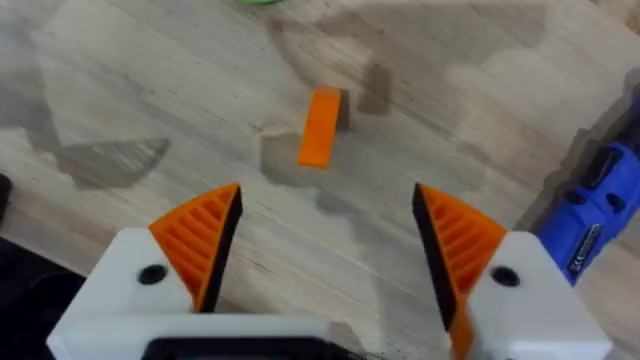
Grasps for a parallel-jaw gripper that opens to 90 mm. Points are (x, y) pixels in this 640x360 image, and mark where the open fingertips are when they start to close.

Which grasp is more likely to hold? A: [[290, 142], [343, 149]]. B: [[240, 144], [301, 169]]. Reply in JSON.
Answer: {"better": "A", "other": "slips"}

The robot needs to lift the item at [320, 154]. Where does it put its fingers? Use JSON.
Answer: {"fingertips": [[290, 120], [350, 132]]}

